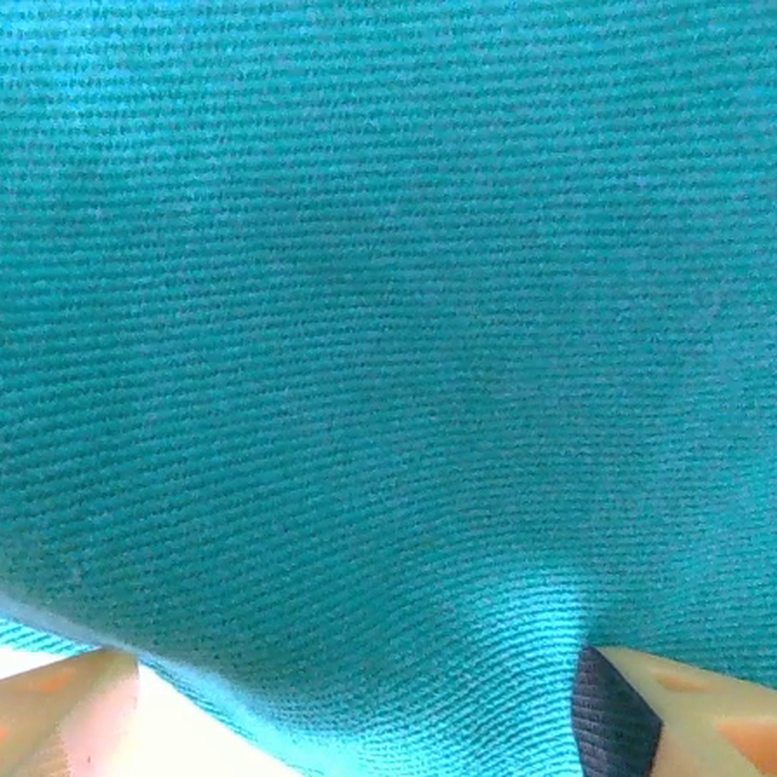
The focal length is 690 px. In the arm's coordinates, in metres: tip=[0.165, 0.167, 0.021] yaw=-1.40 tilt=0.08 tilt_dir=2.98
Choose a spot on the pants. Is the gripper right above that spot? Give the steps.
Pants: pixel (359, 313)
Spot straight below the gripper: (363, 681)
Error right in the picture ≈ -0.001 m
Error up in the picture ≈ 0.050 m
Picture right, in the arm's axes = (cos(yaw), sin(yaw)) = (cos(-1.40), sin(-1.40)) = (0.170, -0.985)
Picture up, in the arm's axes = (-sin(yaw), cos(yaw)) = (0.985, 0.170)
Move = error right * picture right + error up * picture up = -0.001 * (0.170, -0.985) + 0.050 * (0.985, 0.170) = (0.049, 0.009) m
Goal = tip + move = (0.165, 0.167) + (0.049, 0.009) = (0.214, 0.176) m
Distance to move = sqrt(0.049^2 + 0.009^2) = 0.050 m
Lined up (within 0.02 m)? 0.050 >= 0.02, so no
